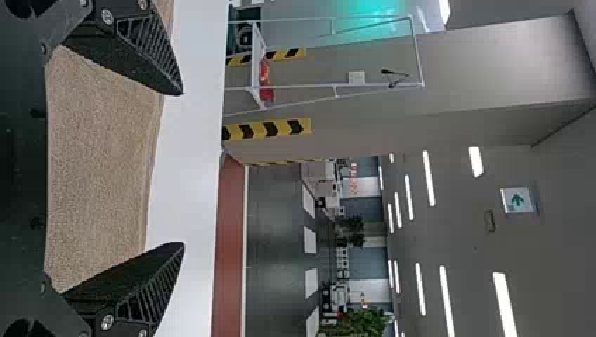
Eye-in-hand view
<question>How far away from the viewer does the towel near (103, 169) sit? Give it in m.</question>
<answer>Around 0.308 meters.</answer>
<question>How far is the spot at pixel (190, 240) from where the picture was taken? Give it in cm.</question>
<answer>The camera is 48.2 centimeters from the spot at pixel (190, 240).</answer>
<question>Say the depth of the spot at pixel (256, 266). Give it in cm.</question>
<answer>About 339.9 centimeters.</answer>
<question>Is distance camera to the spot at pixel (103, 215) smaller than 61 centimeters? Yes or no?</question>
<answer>Yes</answer>
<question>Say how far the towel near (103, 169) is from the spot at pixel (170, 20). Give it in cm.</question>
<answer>About 26.6 centimeters.</answer>
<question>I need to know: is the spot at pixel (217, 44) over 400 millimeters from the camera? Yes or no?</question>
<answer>Yes</answer>
